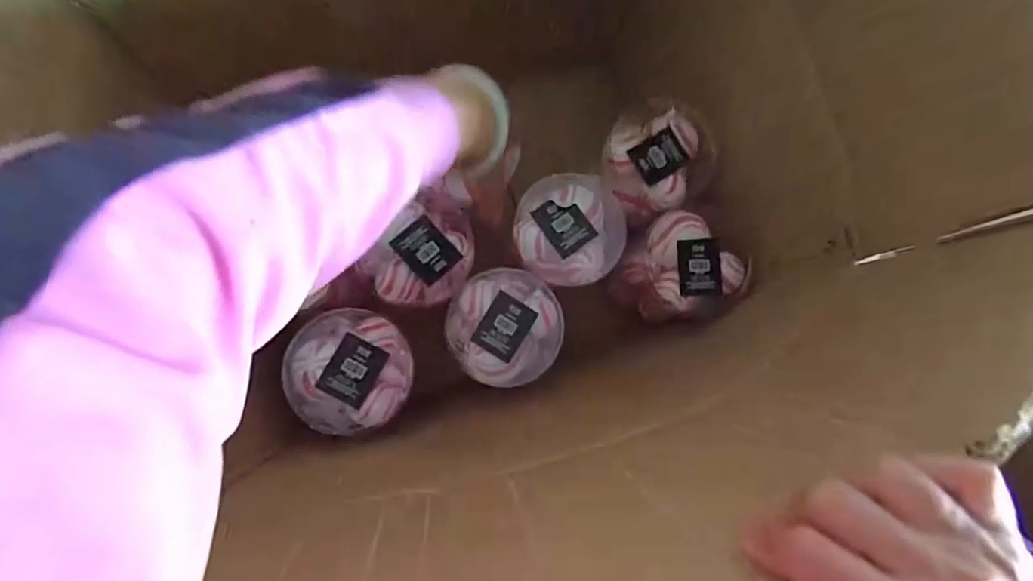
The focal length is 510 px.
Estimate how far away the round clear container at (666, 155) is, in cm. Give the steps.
Edge pixels: (606, 185), (706, 130)
Actual span ≈ 13.5 cm
Apparent span = sqrt((706 - 606)^2 + (185 - 130)^2) = 114 px
Distance = focal length * actual span / apparent span = 510 * 13.5 / 114 = 60.4 cm
